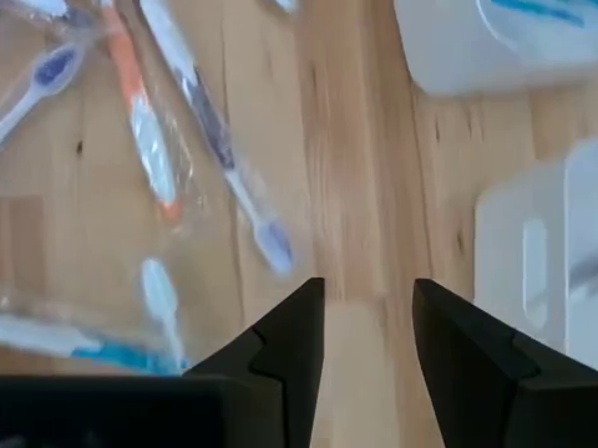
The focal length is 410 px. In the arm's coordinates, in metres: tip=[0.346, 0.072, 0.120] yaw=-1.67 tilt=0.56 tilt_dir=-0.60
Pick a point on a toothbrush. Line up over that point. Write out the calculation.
Toothbrush: at (272, 238)
Spot straight below the gripper: (284, 284)
Error right in the image ≈ -0.009 m
Error up in the image ≈ 0.025 m
Image right, in the arm's axes = (cos(yaw), sin(yaw)) = (cos(-1.67), sin(-1.67)) = (-0.099, -0.995)
Image up, in the arm's axes = (-sin(yaw), cos(yaw)) = (0.995, -0.099)
Move = error right * image right + error up * image up = -0.009 * (-0.099, -0.995) + 0.025 * (0.995, -0.099) = (0.026, 0.006) m
New position = tip + move = (0.346, 0.072) + (0.026, 0.006) = (0.372, 0.078) m
Length of the move = sqrt(0.026^2 + 0.006^2) = 0.027 m
Already lined up (within 0.02 m)? 0.027 >= 0.02, so no
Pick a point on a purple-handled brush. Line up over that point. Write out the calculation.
Purple-handled brush: at (59, 64)
Spot straight below the gripper: (284, 284)
Error right in the image ≈ -0.122 m
Error up in the image ≈ 0.112 m
Image right, in the arm's axes = (cos(yaw), sin(yaw)) = (cos(-1.67), sin(-1.67)) = (-0.099, -0.995)
Image up, in the arm's axes = (-sin(yaw), cos(yaw)) = (0.995, -0.099)
Move = error right * image right + error up * image up = -0.122 * (-0.099, -0.995) + 0.112 * (0.995, -0.099) = (0.124, 0.110) m
New position = tip + move = (0.346, 0.072) + (0.124, 0.110) = (0.470, 0.182) m
Length of the move = sqrt(0.124^2 + 0.110^2) = 0.166 m
Already lined up (within 0.02 m)? 0.166 >= 0.02, so no
